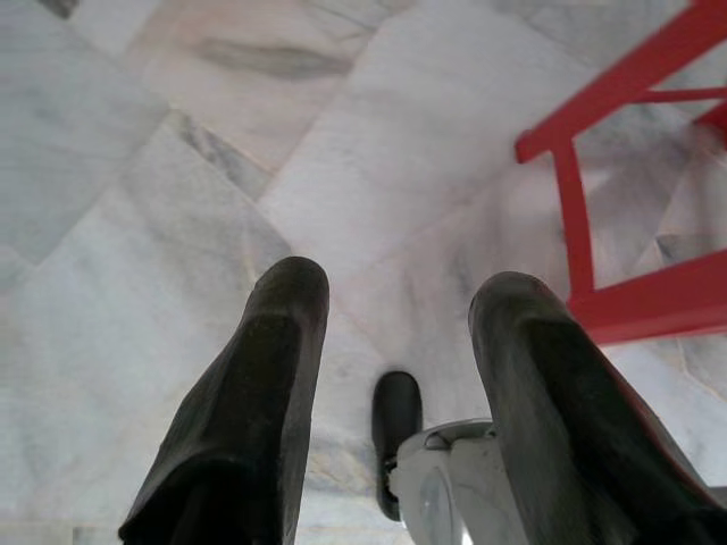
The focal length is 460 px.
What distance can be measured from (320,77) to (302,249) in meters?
0.278

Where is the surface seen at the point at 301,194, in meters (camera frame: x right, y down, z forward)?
(-0.093, -0.120, 0.703)

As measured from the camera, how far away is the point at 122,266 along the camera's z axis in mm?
688

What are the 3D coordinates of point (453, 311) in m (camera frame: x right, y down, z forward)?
(0.133, 0.055, 0.680)

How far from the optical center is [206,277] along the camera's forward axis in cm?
68.6

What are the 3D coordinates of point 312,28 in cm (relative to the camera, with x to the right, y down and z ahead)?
(-8.0, -39.5, 74.6)

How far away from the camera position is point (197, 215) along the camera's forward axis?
69.8 cm

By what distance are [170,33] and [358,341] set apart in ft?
1.883

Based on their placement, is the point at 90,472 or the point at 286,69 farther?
the point at 286,69

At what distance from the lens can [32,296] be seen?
2.239ft

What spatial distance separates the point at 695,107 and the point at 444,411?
2.056ft

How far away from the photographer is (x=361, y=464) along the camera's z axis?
2.131 ft

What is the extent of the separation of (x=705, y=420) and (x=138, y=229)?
0.880 meters

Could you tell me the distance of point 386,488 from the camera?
629 mm

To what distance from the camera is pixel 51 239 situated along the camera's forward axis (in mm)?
694

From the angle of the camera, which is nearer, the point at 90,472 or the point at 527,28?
the point at 90,472

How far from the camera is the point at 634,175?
0.715 m

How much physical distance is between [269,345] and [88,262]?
2.419ft

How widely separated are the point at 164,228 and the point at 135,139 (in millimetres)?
151

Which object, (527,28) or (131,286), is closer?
(131,286)

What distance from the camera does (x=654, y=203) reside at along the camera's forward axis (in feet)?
2.332
